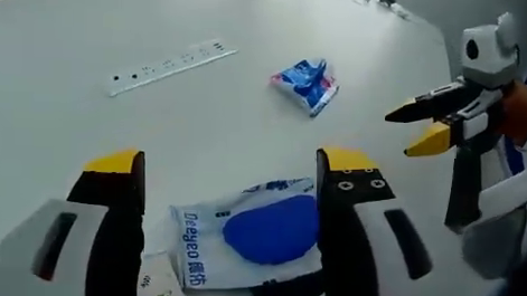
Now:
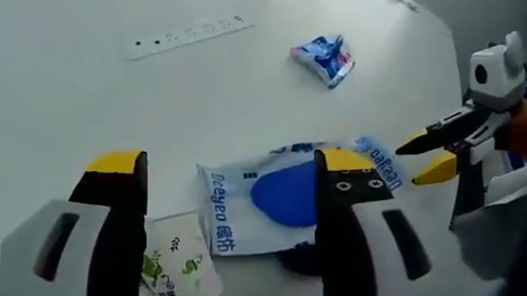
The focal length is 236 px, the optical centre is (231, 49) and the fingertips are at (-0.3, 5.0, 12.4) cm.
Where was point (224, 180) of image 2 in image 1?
[197, 219]
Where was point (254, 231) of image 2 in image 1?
[226, 268]
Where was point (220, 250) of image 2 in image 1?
[193, 284]
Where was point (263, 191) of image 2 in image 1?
[236, 230]
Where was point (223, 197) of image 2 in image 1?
[195, 236]
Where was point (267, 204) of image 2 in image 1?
[240, 243]
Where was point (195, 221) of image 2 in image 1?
[166, 261]
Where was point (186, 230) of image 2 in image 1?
[156, 269]
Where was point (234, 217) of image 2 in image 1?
[206, 254]
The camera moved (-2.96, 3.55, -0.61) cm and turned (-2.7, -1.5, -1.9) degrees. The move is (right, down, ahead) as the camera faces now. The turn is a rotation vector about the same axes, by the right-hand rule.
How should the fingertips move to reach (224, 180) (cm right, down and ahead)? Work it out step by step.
In image 1: (197, 219)
Lens distortion: too large to triangulate
Estimated depth ≈ 22.0 cm
Right of the camera ≈ -0.7 cm
Down from the camera ≈ 13.8 cm
Offset = (right, down, depth) − fingertips = (-0.7, 13.8, 22.0) − (-0.3, 5.0, 12.4) = (-0.4, 8.8, 9.6) cm
If I closed now, would that point be between the fingertips? no
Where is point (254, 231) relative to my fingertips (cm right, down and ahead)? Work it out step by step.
In image 1: (226, 268)
Lens distortion: too large to triangulate
Estimated depth ≈ 16.9 cm
Right of the camera ≈ 2.2 cm
Down from the camera ≈ 16.9 cm
Offset = (right, down, depth) − fingertips = (2.2, 16.9, 16.9) − (-0.3, 5.0, 12.4) = (2.5, 11.9, 4.5) cm
If I closed now, would that point be between the fingertips? no
